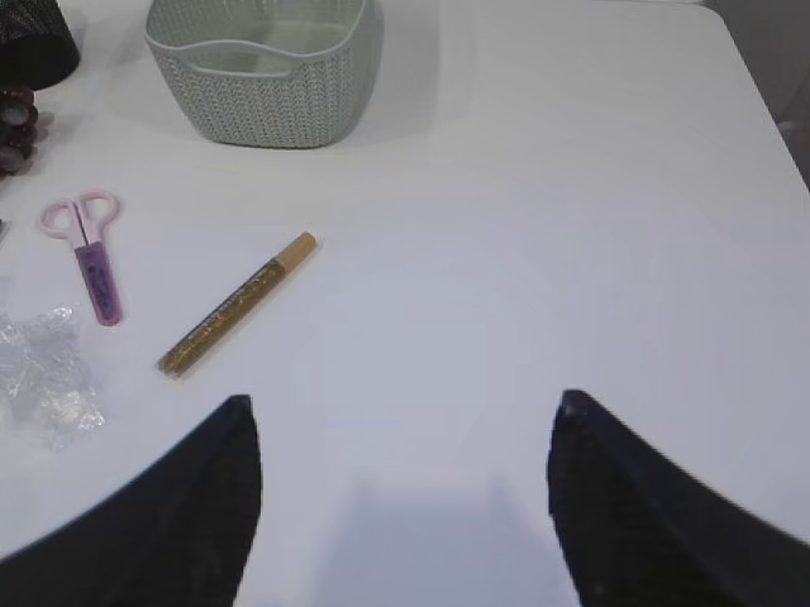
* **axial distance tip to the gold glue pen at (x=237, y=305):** 251 mm
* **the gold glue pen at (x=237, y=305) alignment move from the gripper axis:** 99 mm to the left / 103 mm down
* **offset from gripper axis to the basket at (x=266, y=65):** 84 mm to the left / 31 mm up
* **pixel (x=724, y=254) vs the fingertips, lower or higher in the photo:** higher
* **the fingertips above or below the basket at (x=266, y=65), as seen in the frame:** below
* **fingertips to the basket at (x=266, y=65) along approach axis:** 342 mm
